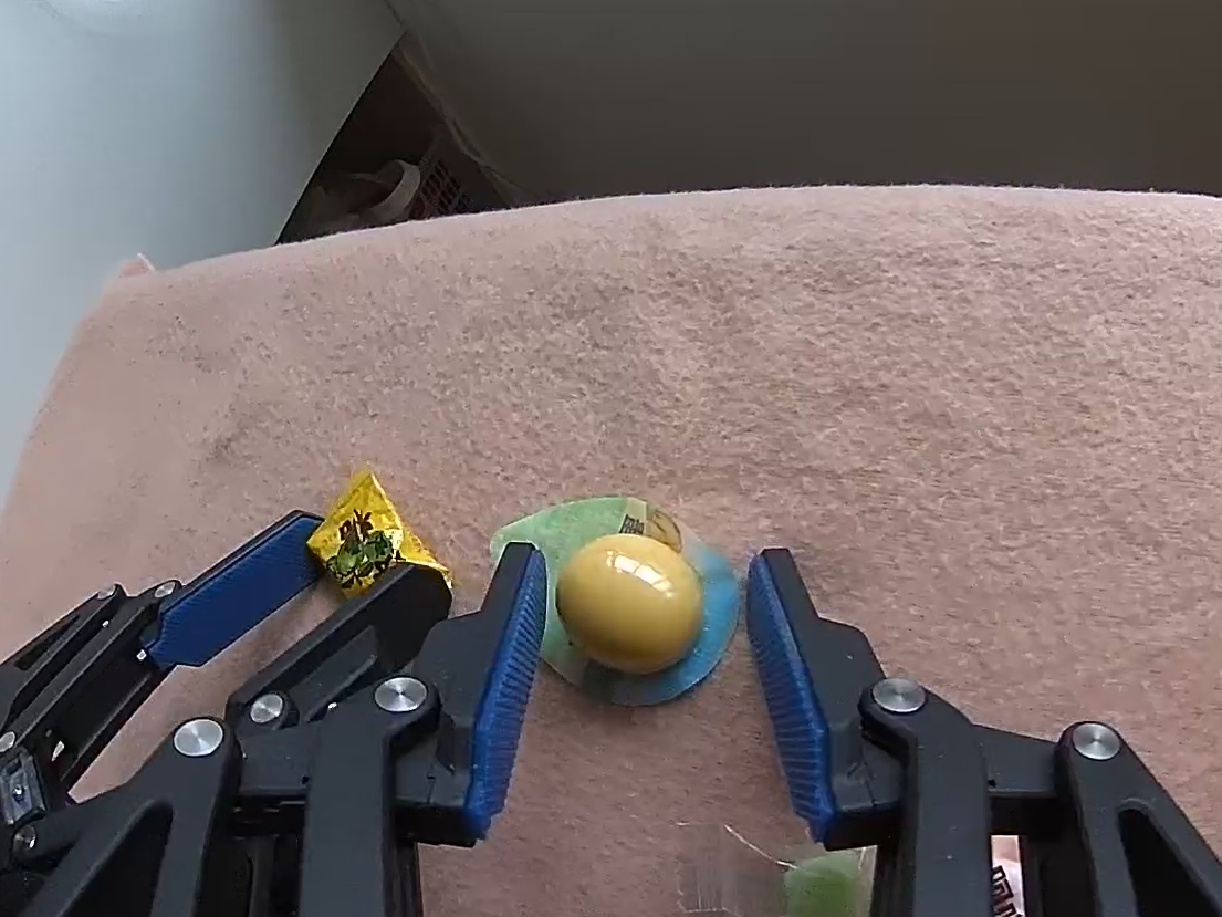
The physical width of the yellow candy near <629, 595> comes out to 27 millimetres.
